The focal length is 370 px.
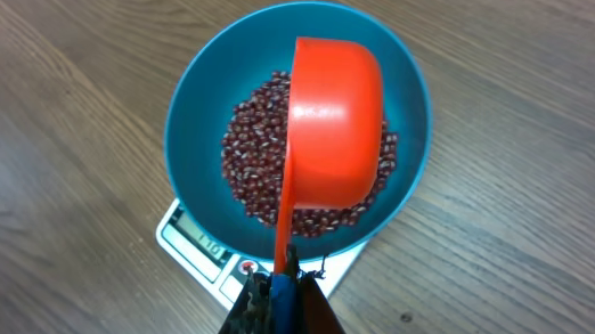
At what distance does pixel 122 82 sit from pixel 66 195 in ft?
0.428

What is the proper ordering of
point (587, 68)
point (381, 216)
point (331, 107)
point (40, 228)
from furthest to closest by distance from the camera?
point (40, 228)
point (587, 68)
point (381, 216)
point (331, 107)

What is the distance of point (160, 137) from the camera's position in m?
0.364

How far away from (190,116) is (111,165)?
16.1 cm

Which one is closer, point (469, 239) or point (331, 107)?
point (331, 107)

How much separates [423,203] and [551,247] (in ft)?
0.305

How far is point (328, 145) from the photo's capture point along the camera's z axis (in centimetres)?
10.4

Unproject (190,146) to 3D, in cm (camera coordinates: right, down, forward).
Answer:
(-7.6, -1.5, 26.2)

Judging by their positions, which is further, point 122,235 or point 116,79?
point 116,79

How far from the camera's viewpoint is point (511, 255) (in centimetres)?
27.5

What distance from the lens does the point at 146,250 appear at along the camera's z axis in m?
0.342

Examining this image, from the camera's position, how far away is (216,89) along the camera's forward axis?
275mm

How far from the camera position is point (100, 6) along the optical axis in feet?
1.381

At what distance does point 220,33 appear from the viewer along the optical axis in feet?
0.815

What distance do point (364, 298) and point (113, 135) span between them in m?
0.291

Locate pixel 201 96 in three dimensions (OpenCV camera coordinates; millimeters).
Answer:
(-70, -51, 266)

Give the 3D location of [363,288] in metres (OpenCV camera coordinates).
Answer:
(0.051, 0.096, 0.293)

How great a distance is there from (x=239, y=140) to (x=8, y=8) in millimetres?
407

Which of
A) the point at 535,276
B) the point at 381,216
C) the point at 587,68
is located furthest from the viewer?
the point at 587,68

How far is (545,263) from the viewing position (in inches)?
10.57

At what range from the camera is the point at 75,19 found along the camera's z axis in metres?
0.425

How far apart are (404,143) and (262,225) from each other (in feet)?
0.372

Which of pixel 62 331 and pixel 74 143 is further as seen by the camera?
pixel 74 143
